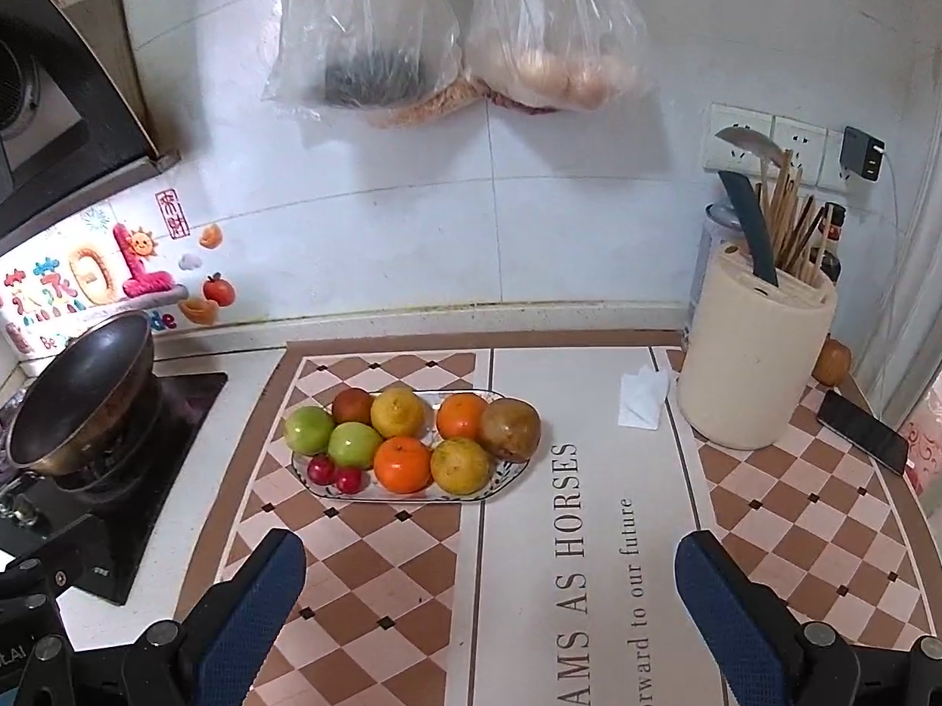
Q1. Would the white tissue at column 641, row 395 survive a crop that discards the left half of the image?
A1. Yes

Q2. If the white tissue were packed so it is in the same image column as the orange at column 401, row 460, would that mean pushing it left?
A2. Yes

